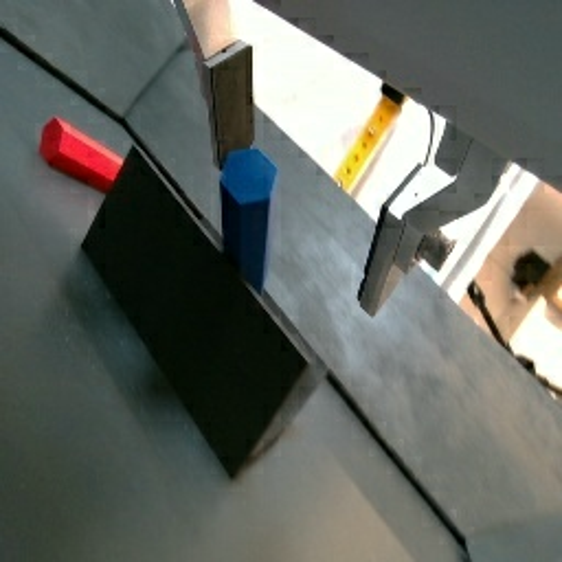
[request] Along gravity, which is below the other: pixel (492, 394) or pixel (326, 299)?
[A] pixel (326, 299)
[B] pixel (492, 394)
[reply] A
